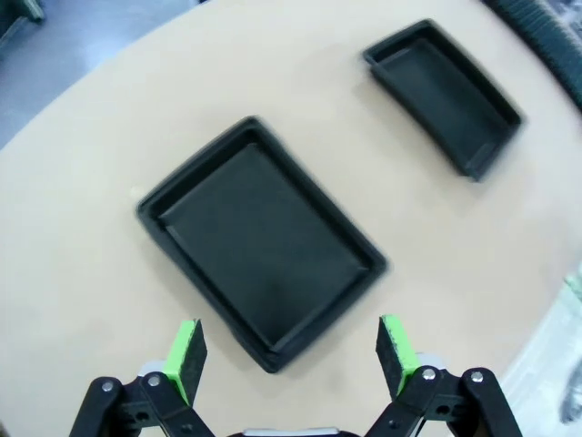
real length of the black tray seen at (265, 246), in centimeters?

~18.5 cm

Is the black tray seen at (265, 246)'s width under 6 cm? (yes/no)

No

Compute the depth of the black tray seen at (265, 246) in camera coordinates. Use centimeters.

~29.7 cm

